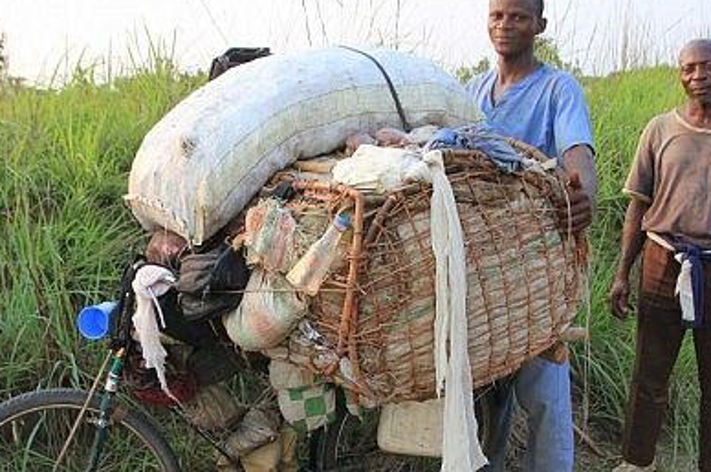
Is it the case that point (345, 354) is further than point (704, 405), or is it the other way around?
point (704, 405)

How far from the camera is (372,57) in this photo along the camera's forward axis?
2.71 metres

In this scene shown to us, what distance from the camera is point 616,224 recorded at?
4.84 m

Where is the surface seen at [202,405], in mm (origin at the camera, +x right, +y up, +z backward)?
(-505, -559, -2872)

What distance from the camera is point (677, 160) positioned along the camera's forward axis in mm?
3580

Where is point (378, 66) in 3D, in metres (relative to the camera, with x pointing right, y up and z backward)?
(0.07, 0.51, -2.69)

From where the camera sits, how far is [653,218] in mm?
3683

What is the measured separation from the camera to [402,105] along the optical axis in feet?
8.80

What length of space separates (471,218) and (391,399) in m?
0.56

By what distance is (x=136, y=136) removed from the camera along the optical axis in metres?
4.08

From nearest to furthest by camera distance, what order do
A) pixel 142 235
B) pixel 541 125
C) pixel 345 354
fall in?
pixel 345 354, pixel 541 125, pixel 142 235

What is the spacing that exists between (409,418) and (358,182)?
2.79ft

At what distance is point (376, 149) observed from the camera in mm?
2367

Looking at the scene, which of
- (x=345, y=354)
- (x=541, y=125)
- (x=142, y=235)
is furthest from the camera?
(x=142, y=235)

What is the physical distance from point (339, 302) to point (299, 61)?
0.74 metres

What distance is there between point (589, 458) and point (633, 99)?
2.88 meters

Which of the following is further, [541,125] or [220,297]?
[541,125]

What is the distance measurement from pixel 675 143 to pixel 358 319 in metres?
1.91

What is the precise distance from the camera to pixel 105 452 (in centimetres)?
306

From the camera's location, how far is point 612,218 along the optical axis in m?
4.85

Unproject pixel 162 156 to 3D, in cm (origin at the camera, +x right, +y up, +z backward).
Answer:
(-54, 22, -249)

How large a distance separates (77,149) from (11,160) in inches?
10.7
